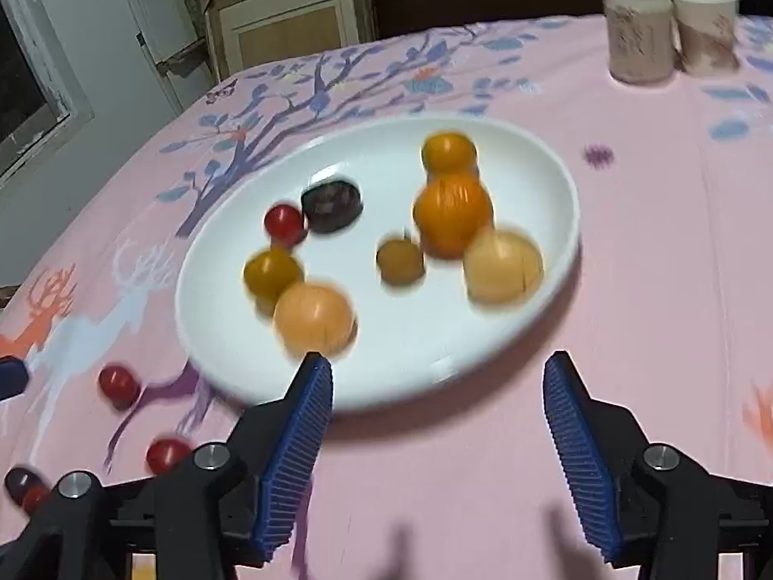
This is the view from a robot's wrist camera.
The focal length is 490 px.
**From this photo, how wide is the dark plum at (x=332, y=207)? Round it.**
roughly 4 cm

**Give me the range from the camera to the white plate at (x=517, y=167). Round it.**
Close to 33 cm.

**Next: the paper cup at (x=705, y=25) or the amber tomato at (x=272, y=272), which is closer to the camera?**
That's the amber tomato.

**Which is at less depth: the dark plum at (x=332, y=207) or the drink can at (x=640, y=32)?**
The dark plum is nearer.

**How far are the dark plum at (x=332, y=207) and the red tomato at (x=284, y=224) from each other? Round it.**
4 cm or so.

